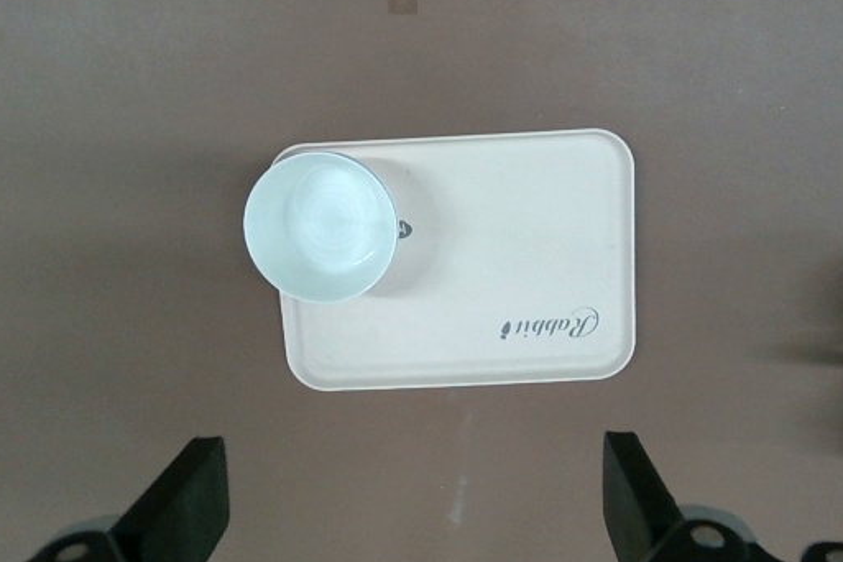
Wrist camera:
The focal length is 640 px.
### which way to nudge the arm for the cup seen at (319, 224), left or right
Left.

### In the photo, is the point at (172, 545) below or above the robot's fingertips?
Below.

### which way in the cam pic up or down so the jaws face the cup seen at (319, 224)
Up.

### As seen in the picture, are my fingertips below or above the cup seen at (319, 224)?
Below.

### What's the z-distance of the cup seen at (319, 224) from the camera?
538 millimeters.

